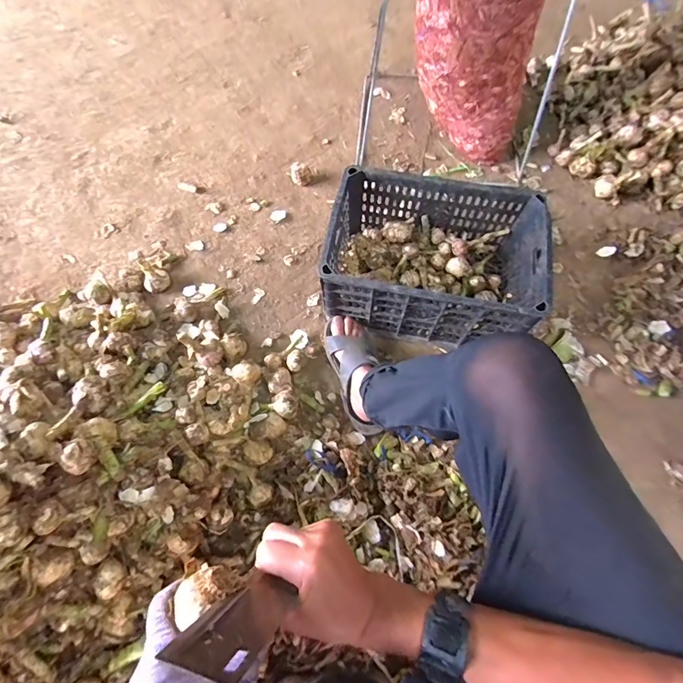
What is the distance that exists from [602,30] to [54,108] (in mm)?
1820

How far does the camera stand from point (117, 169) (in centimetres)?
112.1

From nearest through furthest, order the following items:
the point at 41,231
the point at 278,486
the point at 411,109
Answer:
the point at 278,486
the point at 41,231
the point at 411,109

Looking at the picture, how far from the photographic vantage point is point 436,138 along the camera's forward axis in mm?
1139

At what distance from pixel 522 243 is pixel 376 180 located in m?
0.360

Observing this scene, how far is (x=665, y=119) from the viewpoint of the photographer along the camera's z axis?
1002 mm

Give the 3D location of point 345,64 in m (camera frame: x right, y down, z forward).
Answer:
(0.015, -0.942, 1.251)

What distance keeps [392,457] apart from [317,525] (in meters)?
0.440

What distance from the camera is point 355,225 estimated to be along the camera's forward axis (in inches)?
36.60

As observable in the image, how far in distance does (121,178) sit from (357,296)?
864 mm

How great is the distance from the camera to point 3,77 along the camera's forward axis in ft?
4.345

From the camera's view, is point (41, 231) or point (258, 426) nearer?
point (258, 426)

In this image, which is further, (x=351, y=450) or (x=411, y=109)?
(x=411, y=109)

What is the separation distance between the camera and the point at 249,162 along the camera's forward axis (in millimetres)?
1119

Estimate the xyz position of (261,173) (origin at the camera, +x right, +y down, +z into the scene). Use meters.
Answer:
(-0.240, -0.503, 1.103)

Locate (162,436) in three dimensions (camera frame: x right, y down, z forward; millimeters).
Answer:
(-330, 176, 676)

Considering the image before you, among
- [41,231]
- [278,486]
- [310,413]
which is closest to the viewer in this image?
[278,486]

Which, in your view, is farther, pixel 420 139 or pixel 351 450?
pixel 420 139

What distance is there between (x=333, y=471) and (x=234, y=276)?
548 mm

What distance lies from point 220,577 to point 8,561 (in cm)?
44.5

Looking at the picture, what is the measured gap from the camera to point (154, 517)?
2.085ft

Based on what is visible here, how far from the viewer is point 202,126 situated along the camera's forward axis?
1178 mm

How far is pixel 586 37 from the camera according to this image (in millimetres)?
1232
